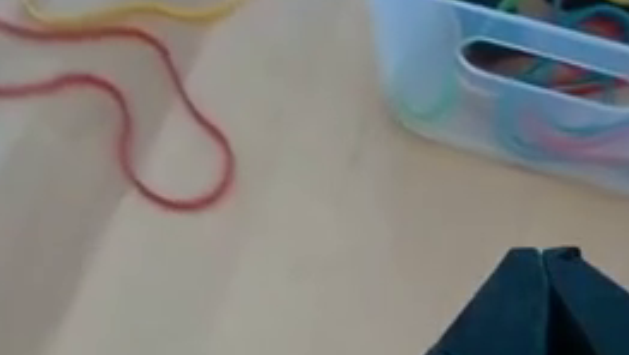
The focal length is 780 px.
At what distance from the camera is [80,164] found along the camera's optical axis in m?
0.296

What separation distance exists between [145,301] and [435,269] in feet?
0.311

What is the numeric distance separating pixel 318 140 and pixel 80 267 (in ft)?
0.299

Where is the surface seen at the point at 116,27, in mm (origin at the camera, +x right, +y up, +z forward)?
(-79, 61, 331)

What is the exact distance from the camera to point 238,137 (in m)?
0.297

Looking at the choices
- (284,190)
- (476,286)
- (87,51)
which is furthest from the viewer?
(87,51)

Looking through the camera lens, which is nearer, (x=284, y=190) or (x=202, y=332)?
(x=202, y=332)

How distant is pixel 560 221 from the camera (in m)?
0.266

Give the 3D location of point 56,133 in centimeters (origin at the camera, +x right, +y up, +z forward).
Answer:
(-9.3, 1.7, 30.5)

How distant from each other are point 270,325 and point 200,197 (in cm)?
5.5

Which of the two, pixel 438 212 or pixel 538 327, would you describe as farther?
pixel 438 212

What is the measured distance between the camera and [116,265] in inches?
10.74

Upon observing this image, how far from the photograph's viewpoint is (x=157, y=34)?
0.327 meters

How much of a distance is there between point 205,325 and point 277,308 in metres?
0.023

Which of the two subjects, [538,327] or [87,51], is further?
[87,51]

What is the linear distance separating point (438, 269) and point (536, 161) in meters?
0.056

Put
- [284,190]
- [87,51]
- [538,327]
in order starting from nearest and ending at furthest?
1. [538,327]
2. [284,190]
3. [87,51]

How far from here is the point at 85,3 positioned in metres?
0.339

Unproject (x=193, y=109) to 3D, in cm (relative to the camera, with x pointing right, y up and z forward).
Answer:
(-4.4, 2.6, 30.5)

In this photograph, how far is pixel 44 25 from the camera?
33.5 cm

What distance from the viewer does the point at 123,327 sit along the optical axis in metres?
0.261

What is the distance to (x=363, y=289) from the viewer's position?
0.852ft

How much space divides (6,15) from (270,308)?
17.4 cm
